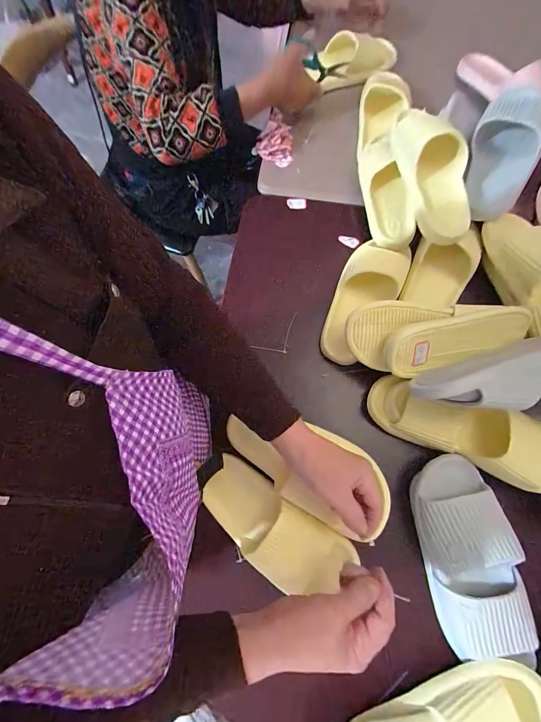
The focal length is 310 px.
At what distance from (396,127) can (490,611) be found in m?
0.71

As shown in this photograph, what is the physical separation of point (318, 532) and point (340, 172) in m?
0.67

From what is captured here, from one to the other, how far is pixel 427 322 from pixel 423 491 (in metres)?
0.24

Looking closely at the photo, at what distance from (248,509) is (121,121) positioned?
89.4 centimetres

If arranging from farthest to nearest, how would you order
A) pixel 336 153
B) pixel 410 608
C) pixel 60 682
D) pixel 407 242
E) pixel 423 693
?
1. pixel 336 153
2. pixel 407 242
3. pixel 410 608
4. pixel 423 693
5. pixel 60 682

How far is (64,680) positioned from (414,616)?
0.47m

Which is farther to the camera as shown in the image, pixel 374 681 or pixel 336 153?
pixel 336 153

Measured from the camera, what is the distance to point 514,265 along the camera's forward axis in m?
0.51

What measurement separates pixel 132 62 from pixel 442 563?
0.91m

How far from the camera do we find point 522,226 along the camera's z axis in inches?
20.26

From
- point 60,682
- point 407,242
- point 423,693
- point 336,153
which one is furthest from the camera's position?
point 336,153

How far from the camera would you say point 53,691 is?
150mm

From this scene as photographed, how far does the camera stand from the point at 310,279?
1.964ft

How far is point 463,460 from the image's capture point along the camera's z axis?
0.45 m

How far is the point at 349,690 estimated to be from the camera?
41.6cm

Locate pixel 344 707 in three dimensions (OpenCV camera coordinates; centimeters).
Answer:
(9.6, 45.2, 40.6)

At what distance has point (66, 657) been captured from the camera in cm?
17.0

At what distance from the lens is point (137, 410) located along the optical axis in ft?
0.66

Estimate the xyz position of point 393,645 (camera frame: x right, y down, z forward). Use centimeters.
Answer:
(17.3, 39.8, 43.7)

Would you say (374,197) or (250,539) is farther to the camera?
(374,197)

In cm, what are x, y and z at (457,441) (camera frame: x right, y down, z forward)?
(26.1, 11.2, 43.4)

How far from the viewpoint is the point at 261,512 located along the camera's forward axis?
1.468 ft

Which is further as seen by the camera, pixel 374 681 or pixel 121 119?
pixel 121 119
